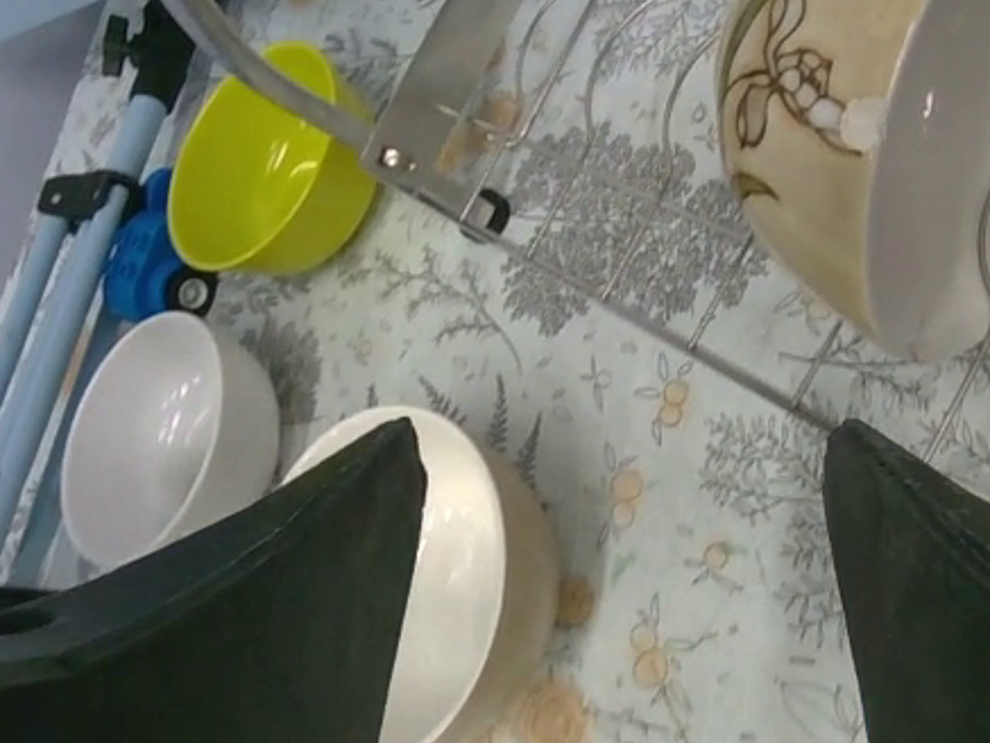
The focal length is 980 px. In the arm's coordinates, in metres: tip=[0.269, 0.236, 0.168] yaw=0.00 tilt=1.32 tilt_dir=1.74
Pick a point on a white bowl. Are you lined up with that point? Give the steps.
White bowl: pixel (180, 426)
Spot straight below the gripper: (941, 573)
Error right in the picture: about -0.341 m
Error up in the picture: about 0.091 m
Picture right, in the arm's axes = (cos(yaw), sin(yaw)) = (cos(0.00), sin(0.00)) = (1.000, 0.000)
Picture up, in the arm's axes = (-sin(yaw), cos(yaw)) = (0.000, 1.000)
Move = error right * picture right + error up * picture up = -0.341 * (1.000, 0.000) + 0.091 * (0.000, 1.000) = (-0.341, 0.091) m
New position = tip + move = (0.269, 0.236) + (-0.341, 0.091) = (-0.072, 0.327) m
Length of the move = sqrt((-0.341)^2 + 0.091^2) = 0.353 m
Lined up (within 0.02 m)? 0.353 >= 0.02, so no
